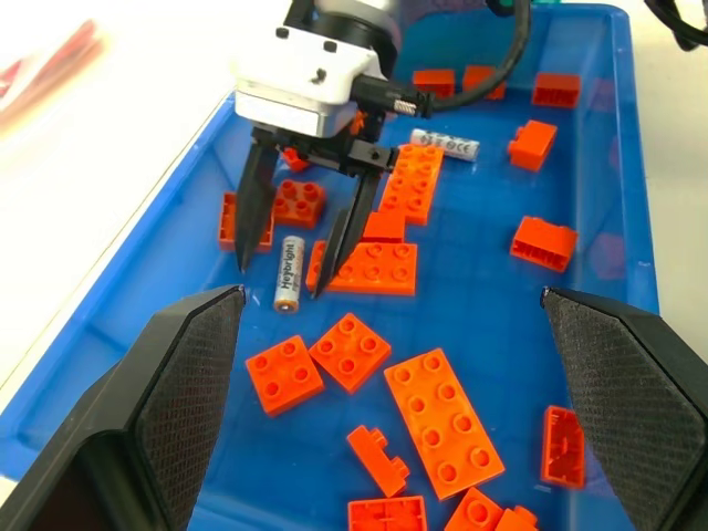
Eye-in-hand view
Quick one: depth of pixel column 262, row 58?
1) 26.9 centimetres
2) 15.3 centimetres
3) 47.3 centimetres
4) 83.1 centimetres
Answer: 2
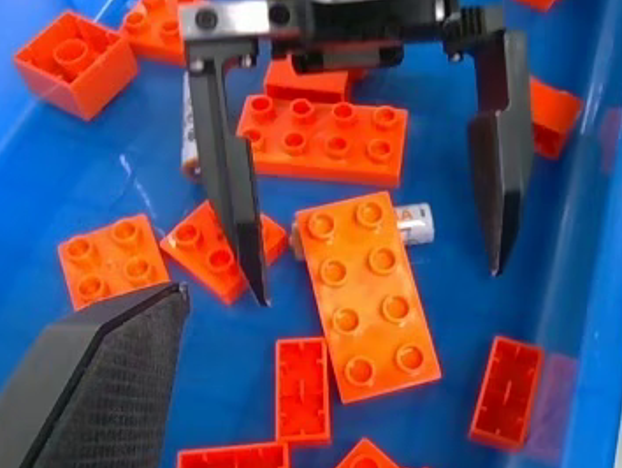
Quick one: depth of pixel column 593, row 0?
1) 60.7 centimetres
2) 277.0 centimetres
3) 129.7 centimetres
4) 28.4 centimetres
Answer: 4
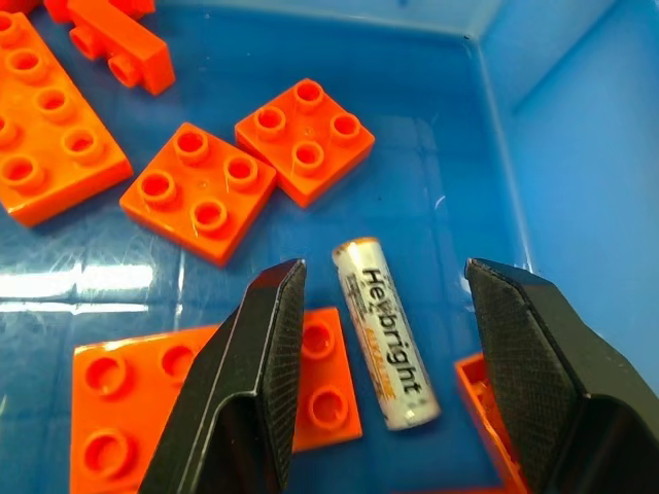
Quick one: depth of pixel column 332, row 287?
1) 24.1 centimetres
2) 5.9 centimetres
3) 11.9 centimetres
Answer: 3
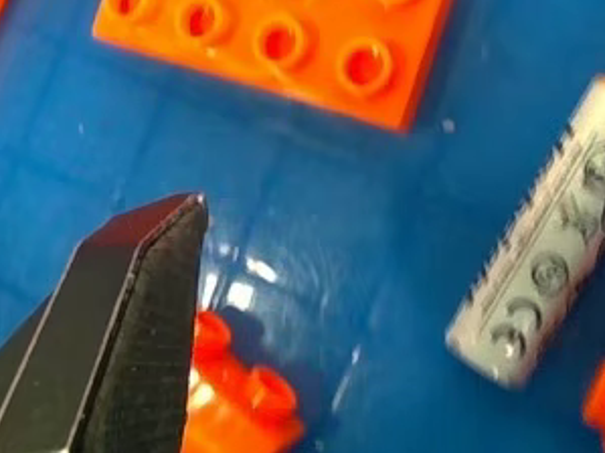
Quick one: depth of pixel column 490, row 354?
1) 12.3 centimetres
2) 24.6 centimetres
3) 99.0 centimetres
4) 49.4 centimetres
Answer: 1
